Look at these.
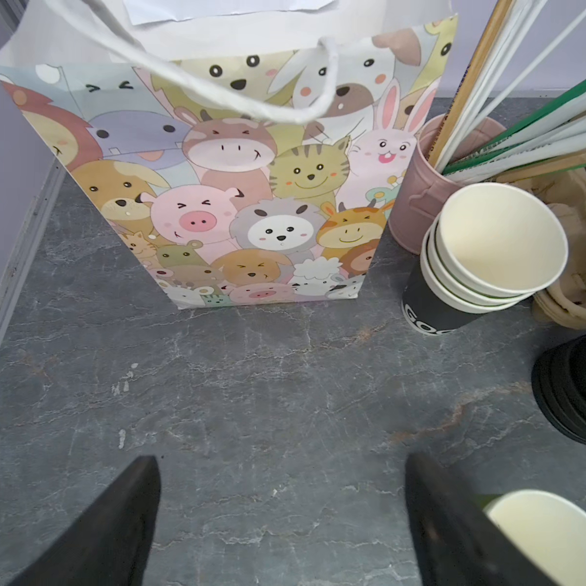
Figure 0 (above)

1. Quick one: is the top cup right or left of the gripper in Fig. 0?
Right.
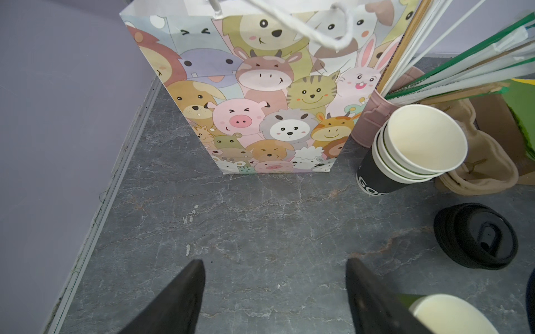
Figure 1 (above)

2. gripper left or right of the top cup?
Left.
